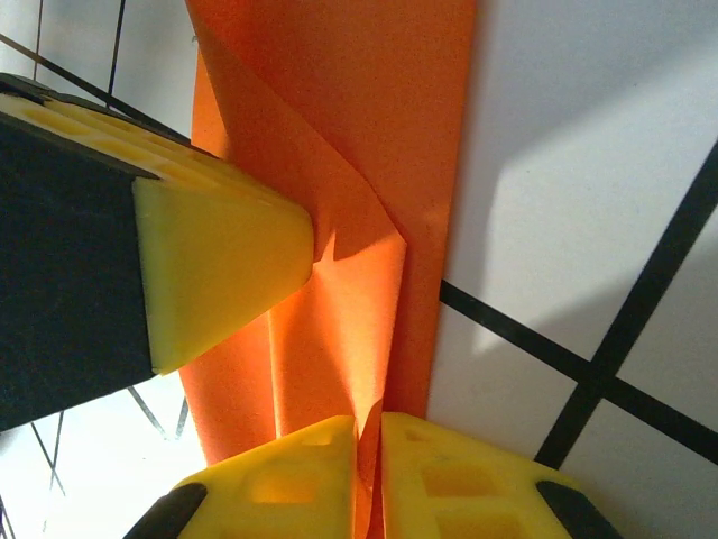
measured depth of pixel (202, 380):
0.134 m
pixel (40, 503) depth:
0.258 m
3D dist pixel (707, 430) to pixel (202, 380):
0.121 m
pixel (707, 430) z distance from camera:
0.061 m
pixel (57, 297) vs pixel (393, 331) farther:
Pixel (393, 331)
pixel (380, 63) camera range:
0.089 m
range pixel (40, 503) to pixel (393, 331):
0.284 m
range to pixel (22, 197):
0.063 m
